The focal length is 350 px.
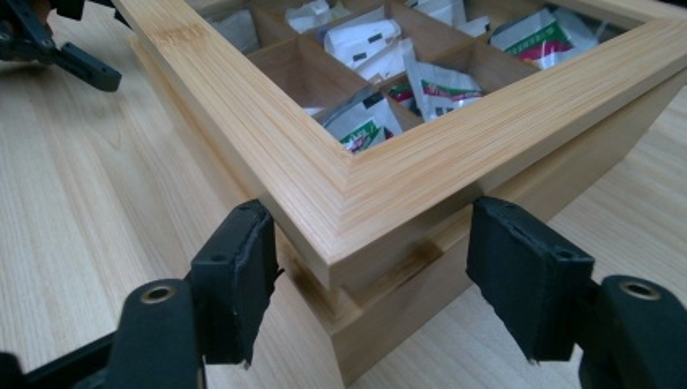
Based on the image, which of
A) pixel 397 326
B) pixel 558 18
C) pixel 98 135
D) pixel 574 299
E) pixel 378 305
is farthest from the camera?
pixel 98 135

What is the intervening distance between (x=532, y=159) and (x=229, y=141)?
0.084 meters

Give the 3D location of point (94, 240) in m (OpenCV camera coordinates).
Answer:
(-0.151, 0.028, 0.213)

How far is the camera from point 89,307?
18.6 cm

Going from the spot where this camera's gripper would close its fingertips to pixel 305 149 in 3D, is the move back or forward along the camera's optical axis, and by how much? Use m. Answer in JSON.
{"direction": "back", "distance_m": 0.021}

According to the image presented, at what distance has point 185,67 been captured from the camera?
0.129 metres

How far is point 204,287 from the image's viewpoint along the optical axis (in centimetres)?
6.5

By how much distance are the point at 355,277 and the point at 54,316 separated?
0.624 ft

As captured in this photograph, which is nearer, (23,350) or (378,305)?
(378,305)

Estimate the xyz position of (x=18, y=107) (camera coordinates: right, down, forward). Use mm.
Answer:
(-283, -76, 305)

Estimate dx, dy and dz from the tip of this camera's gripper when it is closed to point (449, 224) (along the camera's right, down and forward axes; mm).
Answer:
(21, 2, -13)

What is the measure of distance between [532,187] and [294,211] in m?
0.086

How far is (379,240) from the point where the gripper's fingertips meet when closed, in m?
0.037

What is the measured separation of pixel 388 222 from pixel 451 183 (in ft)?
0.065

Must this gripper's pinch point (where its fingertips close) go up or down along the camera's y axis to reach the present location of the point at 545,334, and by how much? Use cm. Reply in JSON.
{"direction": "down", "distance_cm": 2.1}

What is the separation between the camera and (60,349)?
0.173 m

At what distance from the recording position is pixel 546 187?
141 mm

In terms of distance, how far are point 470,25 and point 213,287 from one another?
25.7cm

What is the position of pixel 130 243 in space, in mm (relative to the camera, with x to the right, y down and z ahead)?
(-127, 30, 210)

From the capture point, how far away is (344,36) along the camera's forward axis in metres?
0.211

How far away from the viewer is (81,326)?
0.180 meters

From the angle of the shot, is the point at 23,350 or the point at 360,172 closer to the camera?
the point at 360,172

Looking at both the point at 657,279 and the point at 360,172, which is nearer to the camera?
the point at 360,172

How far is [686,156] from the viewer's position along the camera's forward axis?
0.744 ft

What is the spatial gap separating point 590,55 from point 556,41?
0.245ft

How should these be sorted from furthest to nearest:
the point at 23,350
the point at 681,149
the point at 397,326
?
1. the point at 681,149
2. the point at 23,350
3. the point at 397,326

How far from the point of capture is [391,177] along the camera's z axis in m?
0.086
